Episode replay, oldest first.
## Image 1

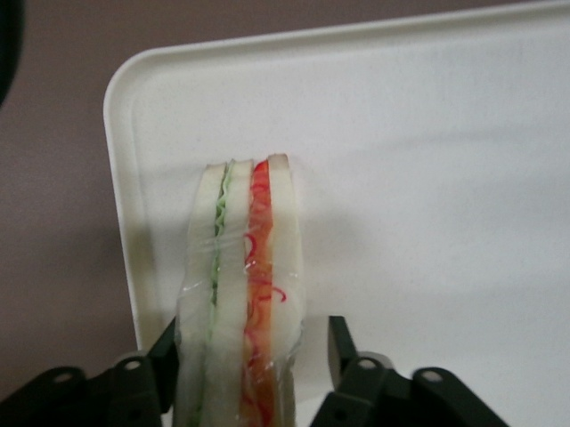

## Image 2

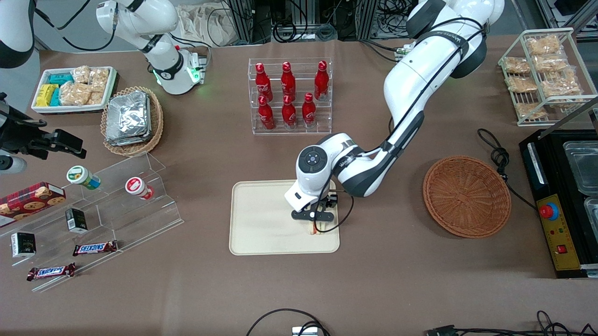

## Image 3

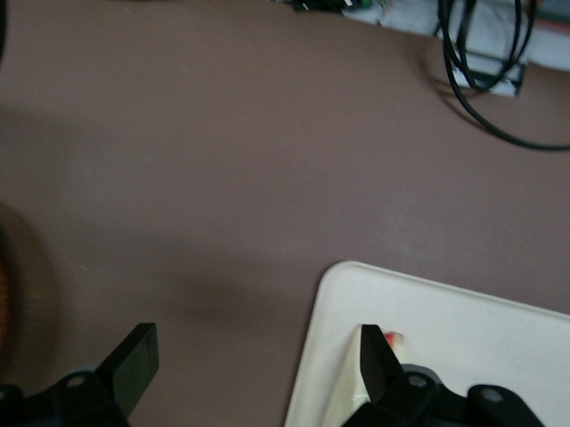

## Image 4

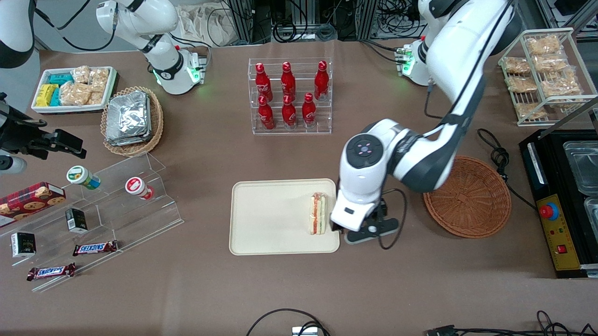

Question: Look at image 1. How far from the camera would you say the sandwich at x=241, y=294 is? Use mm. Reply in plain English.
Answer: The depth is 138 mm.

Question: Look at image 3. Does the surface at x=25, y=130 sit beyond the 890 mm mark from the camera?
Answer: No

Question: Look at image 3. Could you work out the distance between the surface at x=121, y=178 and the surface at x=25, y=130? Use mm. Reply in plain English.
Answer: 129 mm or so.

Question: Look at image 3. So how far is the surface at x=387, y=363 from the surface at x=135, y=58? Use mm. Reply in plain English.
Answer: About 425 mm apart.

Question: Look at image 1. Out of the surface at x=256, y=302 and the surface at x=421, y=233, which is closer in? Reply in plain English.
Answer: The surface at x=256, y=302 is closer to the camera.

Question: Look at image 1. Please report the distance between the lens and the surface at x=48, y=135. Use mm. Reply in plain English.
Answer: Its depth is about 202 mm.

